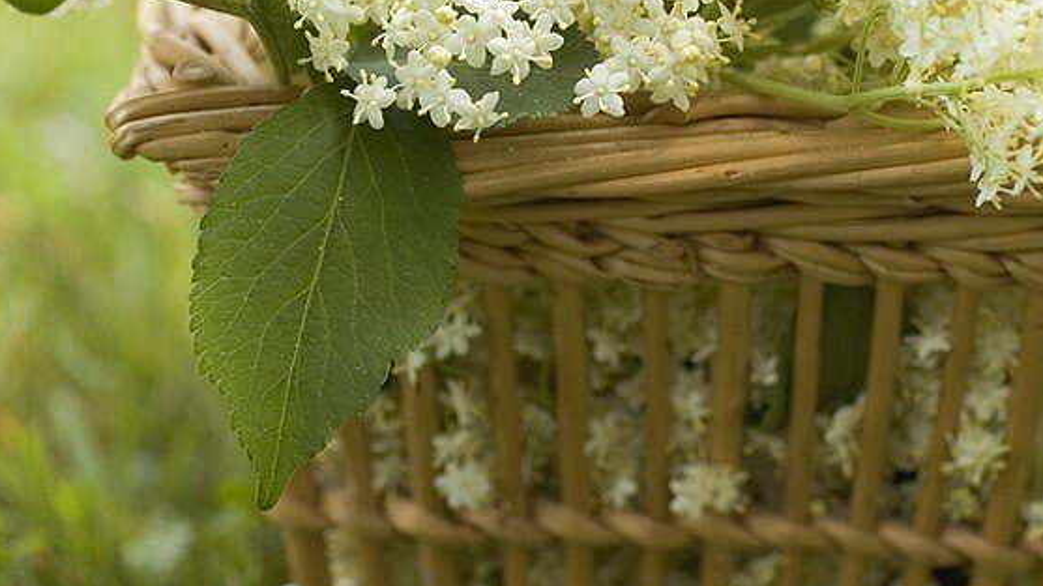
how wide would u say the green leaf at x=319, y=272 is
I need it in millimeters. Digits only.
39
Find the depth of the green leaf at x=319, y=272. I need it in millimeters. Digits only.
462
